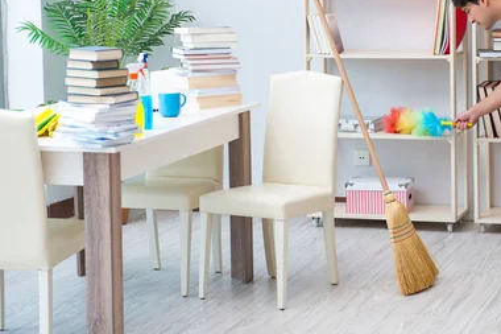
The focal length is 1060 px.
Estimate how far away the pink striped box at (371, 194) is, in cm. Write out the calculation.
Opposite edges: (345, 196), (413, 196)
Real span ≈ 33.1 cm
Span in pixels = 413 - 345 = 68 px
Depth = focal length · real span / span in pixels = 1060 · 33.1 / 68 = 516.0 cm
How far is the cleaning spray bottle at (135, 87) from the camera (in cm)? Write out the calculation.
Opposite edges: (135, 61), (137, 134)
Real span ≈ 26.5 cm
Span in pixels = √((137 - 135)² + (134 - 61)²) = 73 px
Depth = focal length · real span / span in pixels = 1060 · 26.5 / 73 = 384.8 cm
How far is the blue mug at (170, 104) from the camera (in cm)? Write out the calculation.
Opposite edges: (158, 97), (186, 97)
Real span ≈ 10.5 cm
Span in pixels = 186 - 158 = 28 px
Depth = focal length · real span / span in pixels = 1060 · 10.5 / 28 = 397.5 cm
